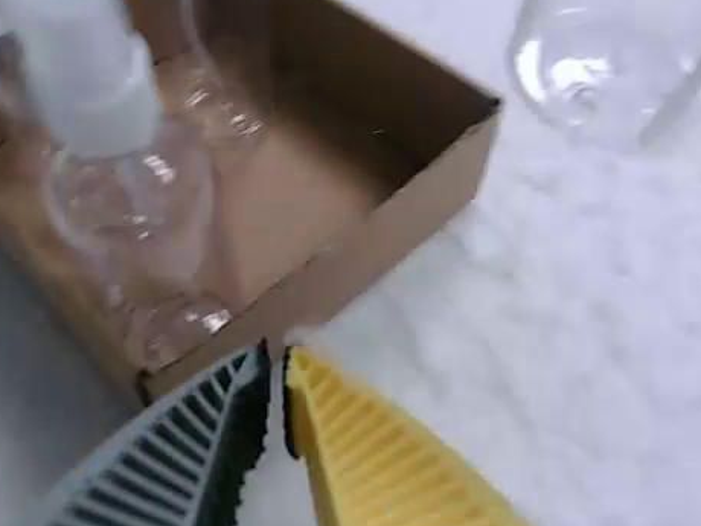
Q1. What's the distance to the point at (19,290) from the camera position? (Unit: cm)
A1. About 25.8 cm

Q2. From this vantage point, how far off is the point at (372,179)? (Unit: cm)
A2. About 28.4 cm

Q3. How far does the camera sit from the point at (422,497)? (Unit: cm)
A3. About 9.9 cm

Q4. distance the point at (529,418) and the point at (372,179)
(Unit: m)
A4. About 0.110 m

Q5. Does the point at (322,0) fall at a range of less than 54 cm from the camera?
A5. Yes

